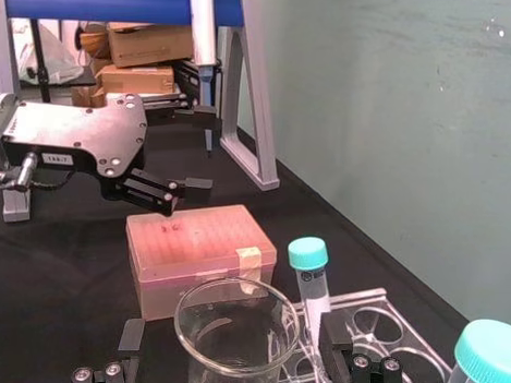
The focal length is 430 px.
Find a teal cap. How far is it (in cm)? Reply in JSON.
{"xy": [505, 360], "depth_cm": 17.8}
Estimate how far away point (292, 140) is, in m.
1.334
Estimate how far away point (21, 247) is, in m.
0.424
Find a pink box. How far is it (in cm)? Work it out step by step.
Pixel: (180, 251)
Edge pixels: (132, 270), (271, 242)
Apparent span = sqrt((271 - 132)^2 + (270 - 242)^2) = 142 px
True span: about 11.9 cm
Depth = focal length * true span / apparent span = 430 * 11.9 / 142 = 36.0 cm
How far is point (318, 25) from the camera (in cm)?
112.7
